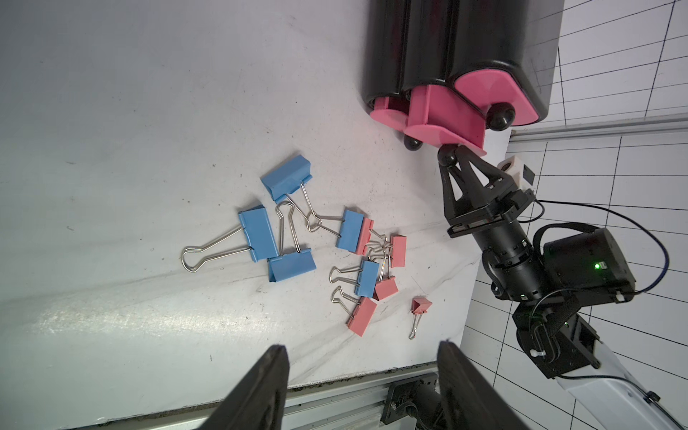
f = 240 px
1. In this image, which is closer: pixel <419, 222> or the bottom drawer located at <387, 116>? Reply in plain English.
It's the bottom drawer located at <387, 116>.
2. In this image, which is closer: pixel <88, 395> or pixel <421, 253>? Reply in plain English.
It's pixel <88, 395>.
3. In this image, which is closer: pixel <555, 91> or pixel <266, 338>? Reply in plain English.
It's pixel <266, 338>.
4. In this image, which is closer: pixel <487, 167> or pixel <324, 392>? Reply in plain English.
It's pixel <487, 167>.
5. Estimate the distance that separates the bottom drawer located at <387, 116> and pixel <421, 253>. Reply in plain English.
The distance is about 27.8 centimetres.
